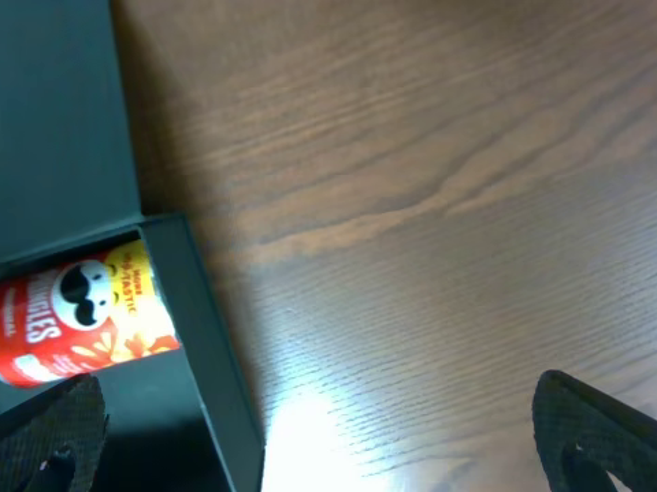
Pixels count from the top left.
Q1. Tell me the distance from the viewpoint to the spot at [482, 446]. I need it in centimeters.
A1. Roughly 32.8 cm.

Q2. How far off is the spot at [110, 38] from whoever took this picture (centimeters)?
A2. Roughly 23.9 cm.

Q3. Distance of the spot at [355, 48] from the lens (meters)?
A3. Roughly 0.285 m.

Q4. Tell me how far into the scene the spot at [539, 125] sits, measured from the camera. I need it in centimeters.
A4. Roughly 29.9 cm.

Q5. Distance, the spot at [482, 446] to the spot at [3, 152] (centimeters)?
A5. Roughly 35.9 cm.

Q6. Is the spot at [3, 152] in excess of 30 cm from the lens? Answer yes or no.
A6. No.

